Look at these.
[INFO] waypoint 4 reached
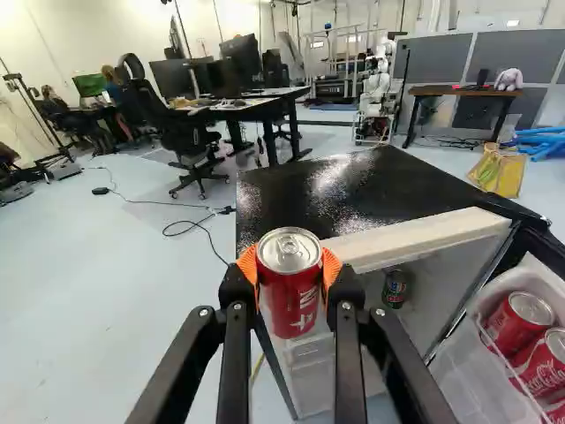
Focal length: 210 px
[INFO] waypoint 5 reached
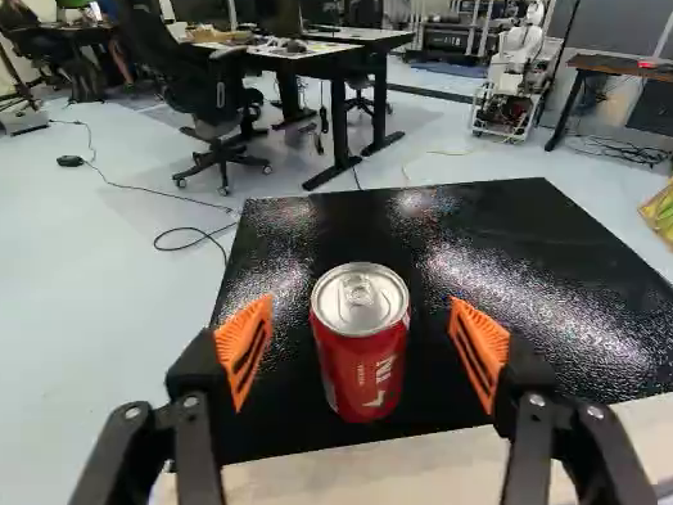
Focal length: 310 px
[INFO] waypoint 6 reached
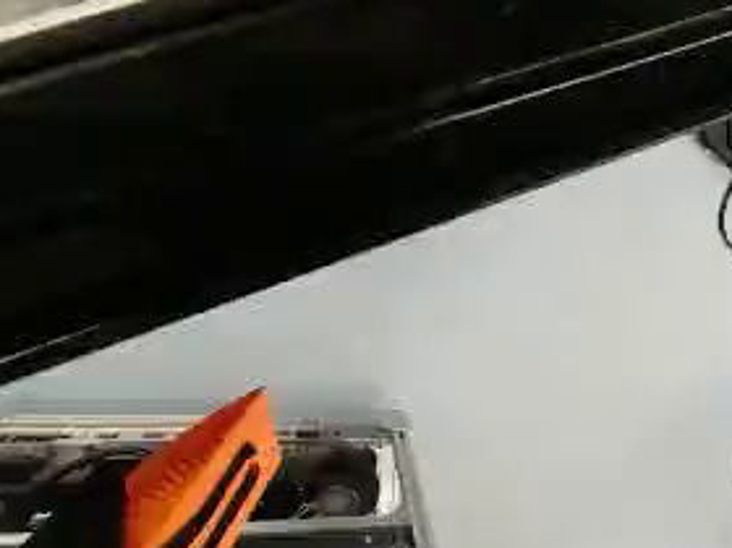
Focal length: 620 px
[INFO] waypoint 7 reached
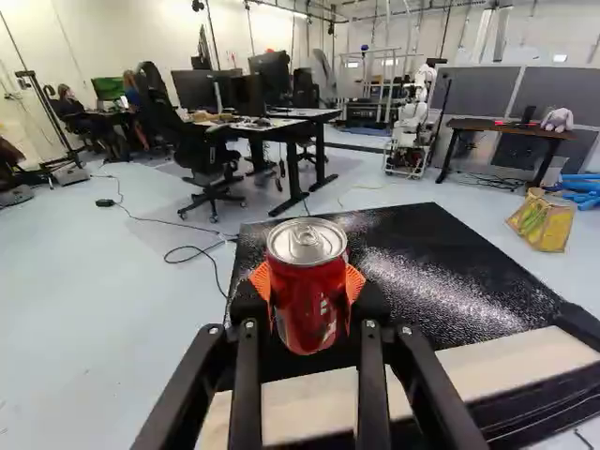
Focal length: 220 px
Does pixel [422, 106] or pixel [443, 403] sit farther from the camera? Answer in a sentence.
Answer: Depth comparison of pixel [422, 106] and pixel [443, 403]: the farther is pixel [422, 106].
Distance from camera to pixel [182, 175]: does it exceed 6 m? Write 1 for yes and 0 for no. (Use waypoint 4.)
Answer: 0
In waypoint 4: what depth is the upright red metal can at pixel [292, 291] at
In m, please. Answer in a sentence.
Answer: The upright red metal can at pixel [292, 291] has a depth from the camera of 0.17 m.
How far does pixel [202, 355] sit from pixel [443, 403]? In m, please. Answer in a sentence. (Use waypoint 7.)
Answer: Taking depth into account, pixel [443, 403] and pixel [202, 355] are 0.11 m apart.
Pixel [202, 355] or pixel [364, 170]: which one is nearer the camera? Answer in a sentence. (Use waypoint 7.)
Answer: Of pixel [202, 355] and pixel [364, 170], the camera is closer to pixel [202, 355].
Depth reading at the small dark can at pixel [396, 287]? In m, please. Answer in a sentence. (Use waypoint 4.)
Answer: The small dark can at pixel [396, 287] has a depth from the camera of 0.57 m.
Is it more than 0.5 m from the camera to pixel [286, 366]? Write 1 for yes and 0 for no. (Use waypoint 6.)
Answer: 1
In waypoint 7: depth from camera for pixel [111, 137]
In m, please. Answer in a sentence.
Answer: From the lens, pixel [111, 137] is about 3.92 m away.
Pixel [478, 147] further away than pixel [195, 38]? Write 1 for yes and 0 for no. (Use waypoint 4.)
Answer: 0
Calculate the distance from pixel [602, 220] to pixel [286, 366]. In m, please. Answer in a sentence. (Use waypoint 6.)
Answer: The Euclidean distance from pixel [602, 220] to pixel [286, 366] measures 0.51 m.
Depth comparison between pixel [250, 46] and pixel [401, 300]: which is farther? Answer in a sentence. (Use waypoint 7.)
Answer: Between pixel [401, 300] and pixel [250, 46], the one that lies farther from the camera is pixel [250, 46].
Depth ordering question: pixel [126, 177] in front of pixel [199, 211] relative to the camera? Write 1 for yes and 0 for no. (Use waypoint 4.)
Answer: 0
